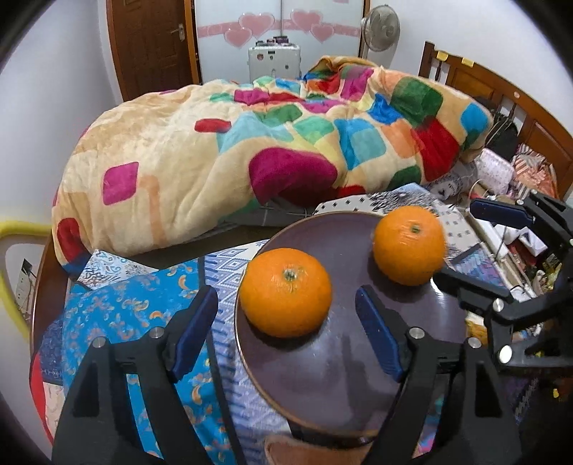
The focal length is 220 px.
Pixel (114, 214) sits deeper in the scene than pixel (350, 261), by 126 millimetres.
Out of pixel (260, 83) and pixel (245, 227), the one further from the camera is pixel (260, 83).
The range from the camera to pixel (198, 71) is 1299 millimetres.
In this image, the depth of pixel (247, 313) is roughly 132 millimetres.
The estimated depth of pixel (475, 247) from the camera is 197 millimetres.
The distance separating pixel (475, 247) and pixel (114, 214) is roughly 566 millimetres.
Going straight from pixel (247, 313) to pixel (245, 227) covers 296 millimetres.
